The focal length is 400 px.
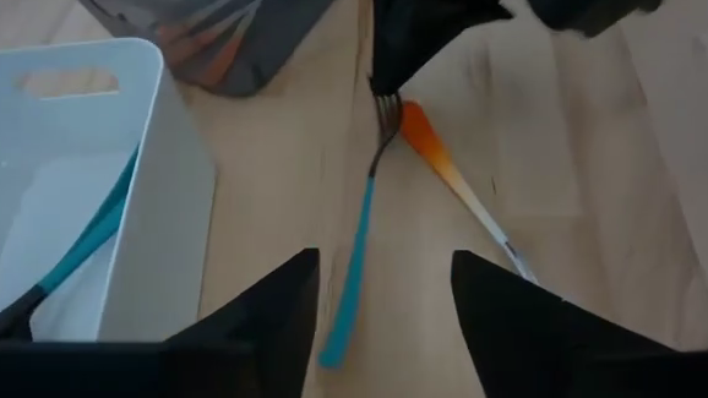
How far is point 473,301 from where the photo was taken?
91 mm

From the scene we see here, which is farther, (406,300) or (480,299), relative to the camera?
(406,300)

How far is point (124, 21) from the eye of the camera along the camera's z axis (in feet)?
0.803

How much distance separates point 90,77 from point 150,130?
0.541 feet

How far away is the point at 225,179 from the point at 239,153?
2.0cm

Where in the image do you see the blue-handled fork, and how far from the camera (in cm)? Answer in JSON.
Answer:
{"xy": [357, 255], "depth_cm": 21.4}

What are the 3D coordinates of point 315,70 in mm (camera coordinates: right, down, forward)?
(-27, -90, 280)

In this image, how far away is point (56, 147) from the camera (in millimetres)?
250

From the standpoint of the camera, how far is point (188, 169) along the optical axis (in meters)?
0.199

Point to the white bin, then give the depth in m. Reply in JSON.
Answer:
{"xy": [178, 212], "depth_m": 0.185}

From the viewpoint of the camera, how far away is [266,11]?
261mm

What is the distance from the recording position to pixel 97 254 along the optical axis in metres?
0.223

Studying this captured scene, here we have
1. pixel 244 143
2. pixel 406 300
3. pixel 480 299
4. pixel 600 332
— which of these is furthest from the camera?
pixel 244 143

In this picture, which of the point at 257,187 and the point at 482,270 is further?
the point at 257,187

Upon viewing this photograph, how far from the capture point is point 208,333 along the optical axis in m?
0.061

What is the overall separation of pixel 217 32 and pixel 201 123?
5.9 centimetres

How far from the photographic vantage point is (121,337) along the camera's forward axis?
0.440ft

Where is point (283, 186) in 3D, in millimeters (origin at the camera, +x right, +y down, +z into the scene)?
(-42, -7, 238)

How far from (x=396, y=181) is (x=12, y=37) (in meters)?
0.346
